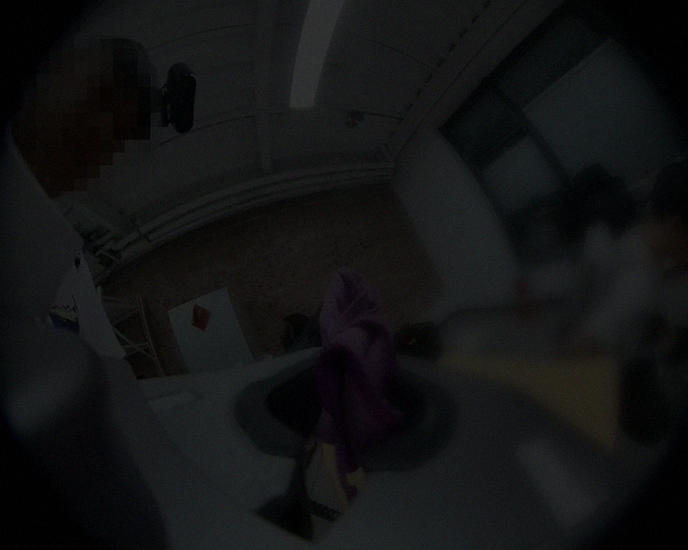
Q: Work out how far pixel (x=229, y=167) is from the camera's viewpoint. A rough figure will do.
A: 5 ft
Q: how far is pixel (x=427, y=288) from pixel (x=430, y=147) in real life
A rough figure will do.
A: 7 ft
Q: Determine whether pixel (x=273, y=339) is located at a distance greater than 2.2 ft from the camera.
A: yep
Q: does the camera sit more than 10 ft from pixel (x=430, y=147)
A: nope
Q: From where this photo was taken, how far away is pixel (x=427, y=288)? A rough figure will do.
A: 8 ft
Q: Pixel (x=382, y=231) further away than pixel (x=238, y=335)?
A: yep
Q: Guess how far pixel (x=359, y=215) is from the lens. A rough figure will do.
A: 7 ft
